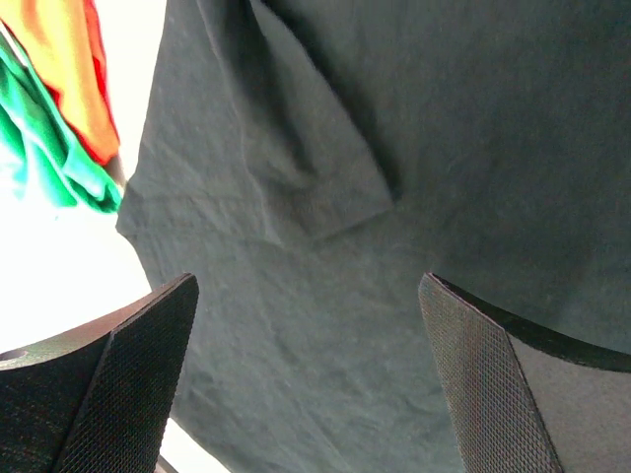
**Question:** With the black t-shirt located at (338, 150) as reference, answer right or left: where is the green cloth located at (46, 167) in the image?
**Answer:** Left

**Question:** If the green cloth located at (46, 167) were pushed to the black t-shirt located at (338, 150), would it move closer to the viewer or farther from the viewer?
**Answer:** Closer

